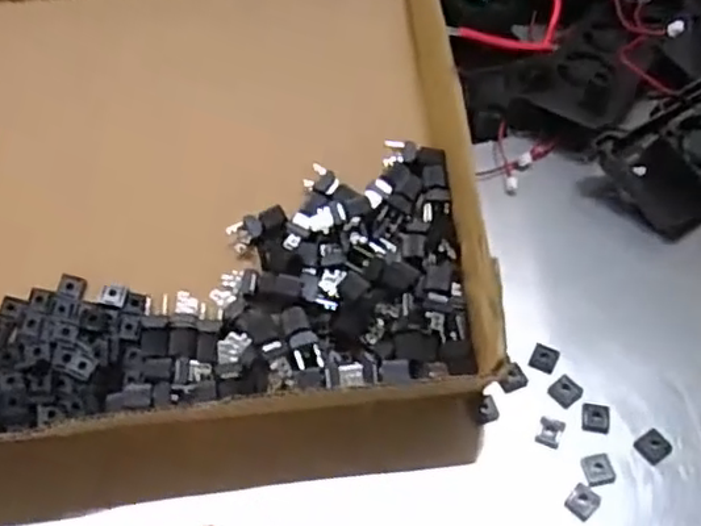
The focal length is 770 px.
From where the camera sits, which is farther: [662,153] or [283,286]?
[662,153]

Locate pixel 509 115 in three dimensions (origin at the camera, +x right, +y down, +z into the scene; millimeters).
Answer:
(103, -96, 500)

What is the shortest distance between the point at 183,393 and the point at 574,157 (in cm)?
27.9

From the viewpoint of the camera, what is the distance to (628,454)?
1.209 ft

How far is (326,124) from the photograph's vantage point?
1.845ft

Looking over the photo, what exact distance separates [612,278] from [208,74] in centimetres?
31.3

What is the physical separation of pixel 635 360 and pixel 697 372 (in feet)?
0.099

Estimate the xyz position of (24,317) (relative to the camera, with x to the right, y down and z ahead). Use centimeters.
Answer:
(-17.3, 2.9, 40.4)

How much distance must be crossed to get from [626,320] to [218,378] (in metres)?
0.218

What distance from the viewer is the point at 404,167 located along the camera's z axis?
427 millimetres

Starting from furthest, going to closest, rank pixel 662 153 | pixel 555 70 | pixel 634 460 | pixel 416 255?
pixel 555 70 > pixel 662 153 > pixel 416 255 > pixel 634 460

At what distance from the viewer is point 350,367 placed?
37.5 centimetres

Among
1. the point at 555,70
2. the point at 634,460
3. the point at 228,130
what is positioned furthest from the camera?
the point at 228,130

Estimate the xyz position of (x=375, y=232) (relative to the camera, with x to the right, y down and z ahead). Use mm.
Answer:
(13, -17, 414)

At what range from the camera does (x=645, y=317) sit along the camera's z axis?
41.8 centimetres

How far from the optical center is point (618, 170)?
0.473m

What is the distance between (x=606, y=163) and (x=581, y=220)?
0.044 metres

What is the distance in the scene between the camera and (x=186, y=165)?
0.592 metres

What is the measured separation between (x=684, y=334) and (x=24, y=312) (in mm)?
349

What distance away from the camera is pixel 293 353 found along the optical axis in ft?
1.228

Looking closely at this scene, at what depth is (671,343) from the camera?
40.6 centimetres

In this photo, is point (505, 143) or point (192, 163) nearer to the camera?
point (505, 143)
